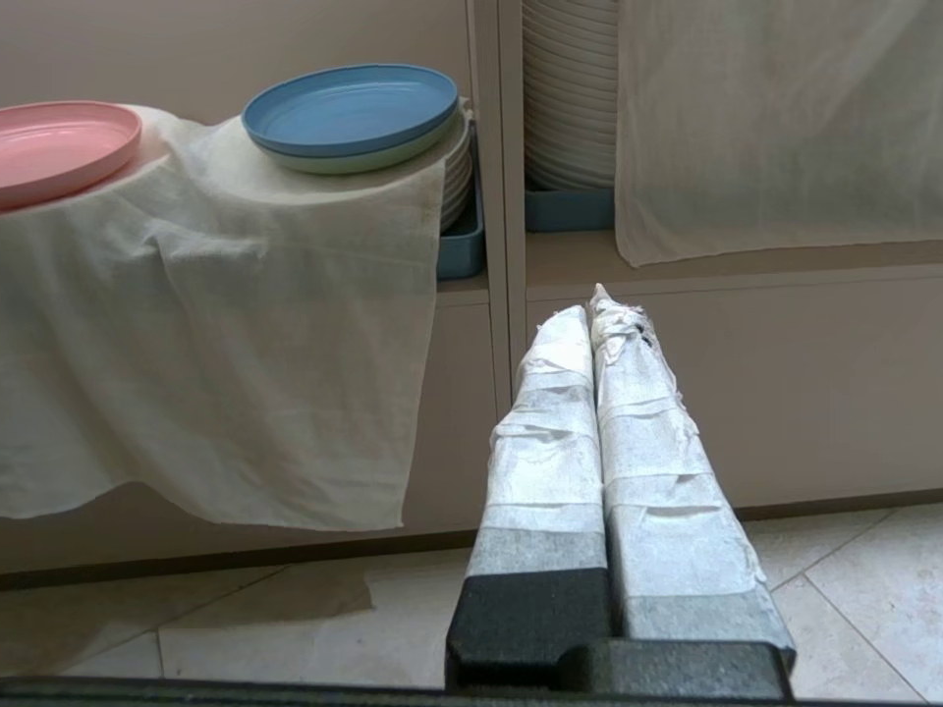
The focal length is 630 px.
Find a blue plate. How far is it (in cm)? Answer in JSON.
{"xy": [345, 111], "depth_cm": 60.2}
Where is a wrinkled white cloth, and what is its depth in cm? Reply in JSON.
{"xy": [170, 322], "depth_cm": 51.5}
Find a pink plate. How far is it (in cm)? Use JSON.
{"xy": [9, 158], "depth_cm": 55.0}
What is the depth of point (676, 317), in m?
0.571
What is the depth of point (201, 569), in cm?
77.4
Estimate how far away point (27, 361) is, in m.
0.504
